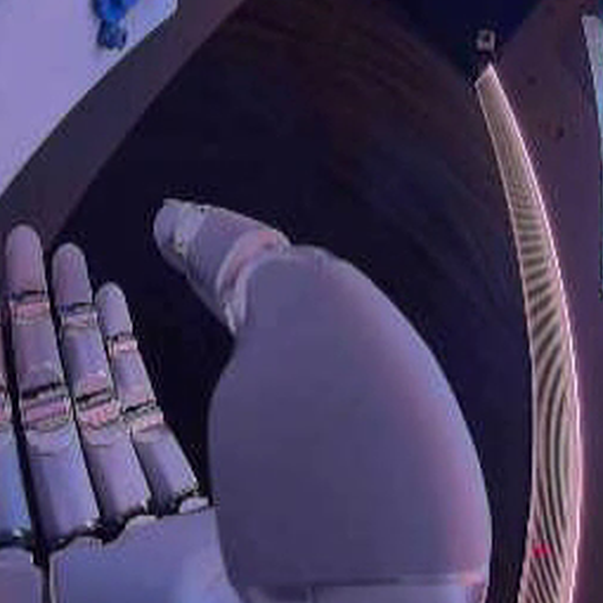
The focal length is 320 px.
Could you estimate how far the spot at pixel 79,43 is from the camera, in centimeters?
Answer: Around 17.2cm.
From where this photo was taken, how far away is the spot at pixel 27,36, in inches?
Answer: Around 4.6in.
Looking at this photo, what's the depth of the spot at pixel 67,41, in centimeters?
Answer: Around 15.8cm.
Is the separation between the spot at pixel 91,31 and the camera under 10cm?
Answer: No.
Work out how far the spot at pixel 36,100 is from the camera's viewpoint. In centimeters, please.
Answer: Around 15.3cm.
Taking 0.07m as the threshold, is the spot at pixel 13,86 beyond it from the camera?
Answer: Yes.
